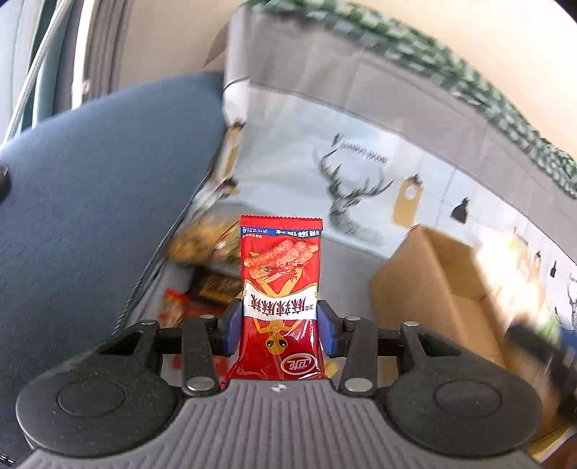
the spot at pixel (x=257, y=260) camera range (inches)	5.8
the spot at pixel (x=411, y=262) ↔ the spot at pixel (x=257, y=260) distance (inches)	10.1
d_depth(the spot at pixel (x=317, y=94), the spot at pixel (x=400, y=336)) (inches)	15.8
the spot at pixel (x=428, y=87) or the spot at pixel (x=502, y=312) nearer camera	spot at pixel (x=502, y=312)
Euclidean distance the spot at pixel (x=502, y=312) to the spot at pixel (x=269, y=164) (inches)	22.1
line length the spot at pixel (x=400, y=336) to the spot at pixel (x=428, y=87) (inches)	24.3
